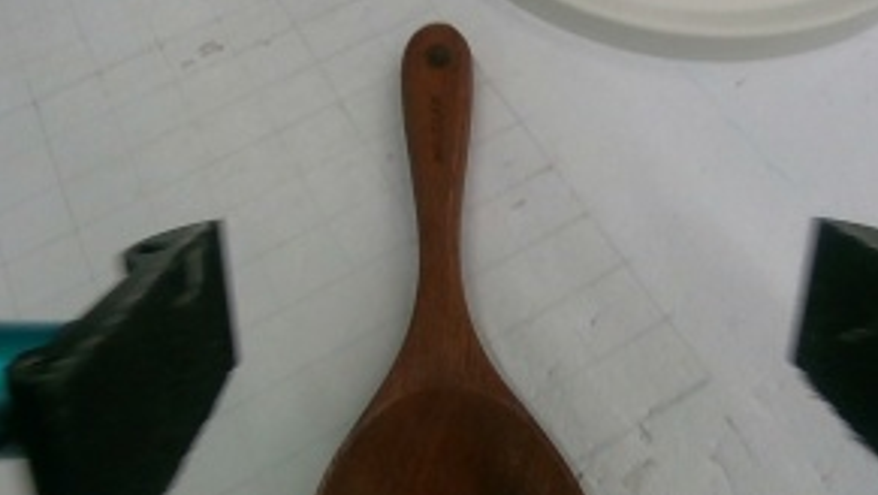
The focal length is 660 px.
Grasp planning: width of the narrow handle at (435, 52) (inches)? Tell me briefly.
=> The narrow handle at (435, 52): about 0.6 in.
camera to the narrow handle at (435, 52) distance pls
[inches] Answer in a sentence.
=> It's about 8.5 in away.
